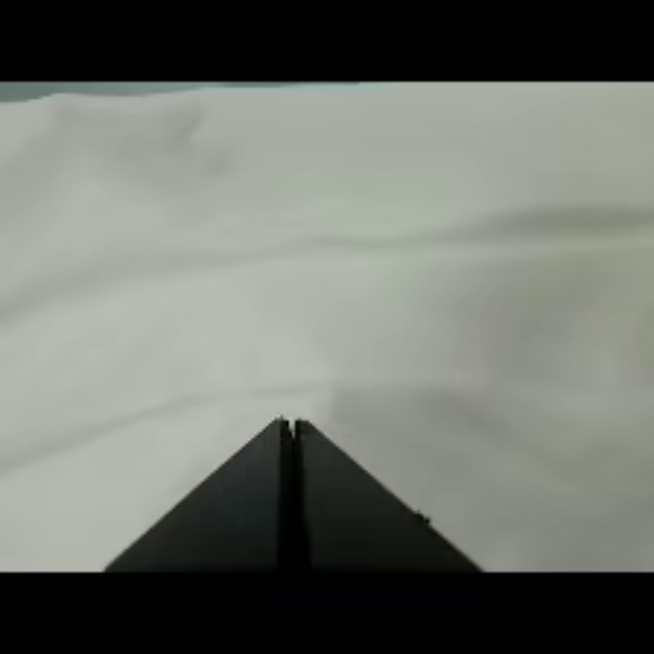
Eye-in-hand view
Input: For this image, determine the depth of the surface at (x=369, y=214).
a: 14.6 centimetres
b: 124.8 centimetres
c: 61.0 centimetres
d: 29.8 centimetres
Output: d
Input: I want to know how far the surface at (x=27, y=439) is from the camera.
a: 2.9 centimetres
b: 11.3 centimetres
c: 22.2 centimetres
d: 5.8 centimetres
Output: c
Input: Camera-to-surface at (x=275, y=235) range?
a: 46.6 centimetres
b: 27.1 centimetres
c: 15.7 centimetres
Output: b
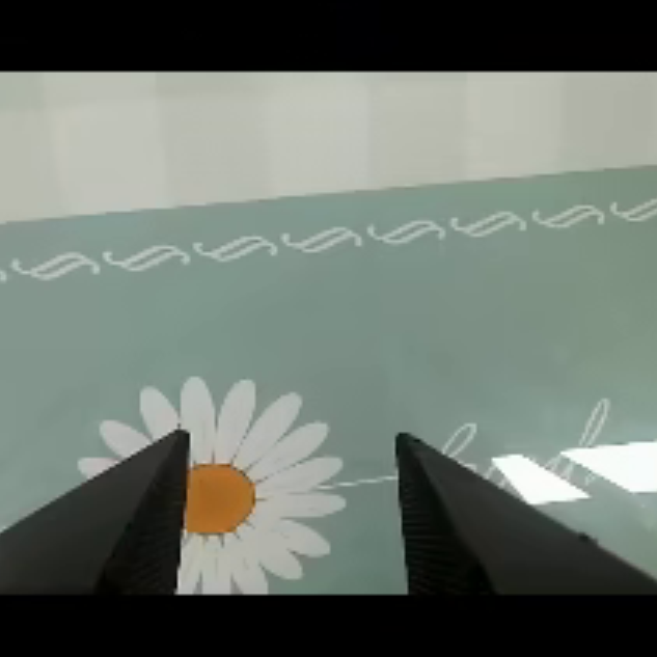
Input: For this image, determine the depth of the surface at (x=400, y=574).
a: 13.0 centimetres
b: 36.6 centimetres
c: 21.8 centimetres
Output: b
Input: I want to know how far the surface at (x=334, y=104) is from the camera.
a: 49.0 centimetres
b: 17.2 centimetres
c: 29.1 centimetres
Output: c
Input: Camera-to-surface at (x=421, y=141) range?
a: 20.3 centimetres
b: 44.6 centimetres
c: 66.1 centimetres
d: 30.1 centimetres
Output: d
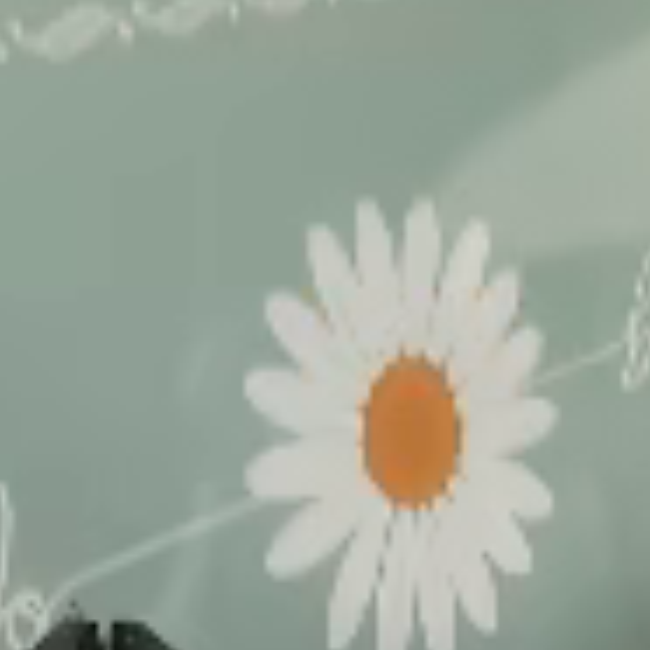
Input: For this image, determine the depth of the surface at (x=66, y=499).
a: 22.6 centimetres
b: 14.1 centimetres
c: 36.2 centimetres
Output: c
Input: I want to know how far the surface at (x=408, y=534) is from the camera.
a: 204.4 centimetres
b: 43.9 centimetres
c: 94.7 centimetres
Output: b
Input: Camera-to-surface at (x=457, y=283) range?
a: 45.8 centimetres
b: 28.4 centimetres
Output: a
